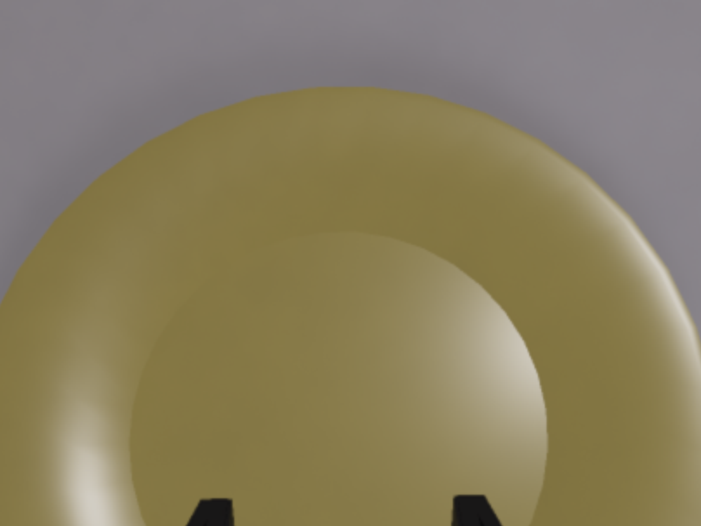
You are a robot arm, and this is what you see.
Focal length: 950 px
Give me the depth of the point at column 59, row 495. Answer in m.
around 0.278 metres

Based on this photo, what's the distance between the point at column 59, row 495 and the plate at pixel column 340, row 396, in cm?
around 8.7 centimetres

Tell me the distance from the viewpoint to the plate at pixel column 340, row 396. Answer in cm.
around 29.0 centimetres

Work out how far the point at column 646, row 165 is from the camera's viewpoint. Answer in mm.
around 314 millimetres

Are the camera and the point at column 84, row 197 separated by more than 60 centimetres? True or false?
false

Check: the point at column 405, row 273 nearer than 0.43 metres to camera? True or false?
true

